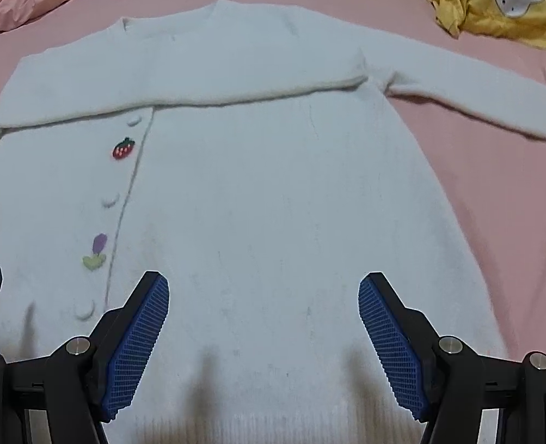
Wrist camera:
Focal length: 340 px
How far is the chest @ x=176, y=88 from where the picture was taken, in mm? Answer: ~314 millimetres
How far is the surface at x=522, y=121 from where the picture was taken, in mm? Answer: ~291 millimetres
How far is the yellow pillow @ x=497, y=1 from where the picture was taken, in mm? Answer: ~388 millimetres
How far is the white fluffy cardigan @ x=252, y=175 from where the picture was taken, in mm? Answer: ~246 millimetres
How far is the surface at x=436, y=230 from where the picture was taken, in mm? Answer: ~206 millimetres
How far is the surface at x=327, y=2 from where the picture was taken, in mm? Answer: ~470 millimetres
